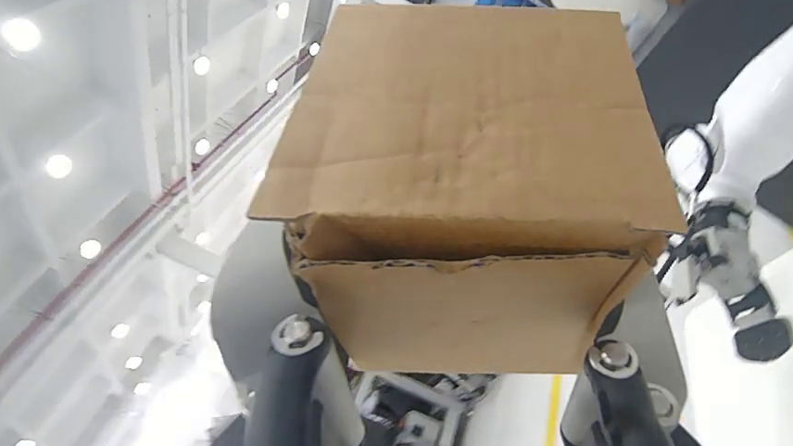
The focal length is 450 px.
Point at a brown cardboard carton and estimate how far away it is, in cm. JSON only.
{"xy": [470, 184], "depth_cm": 8.6}
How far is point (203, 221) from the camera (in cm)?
761.0
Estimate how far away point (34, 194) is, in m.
5.370
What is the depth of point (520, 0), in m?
7.087
